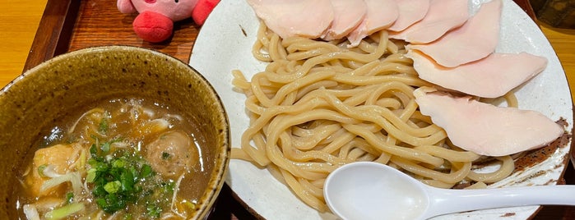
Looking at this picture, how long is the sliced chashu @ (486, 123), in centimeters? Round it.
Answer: Approximately 9 centimeters
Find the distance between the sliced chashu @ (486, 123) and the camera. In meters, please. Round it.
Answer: Approximately 0.36 meters
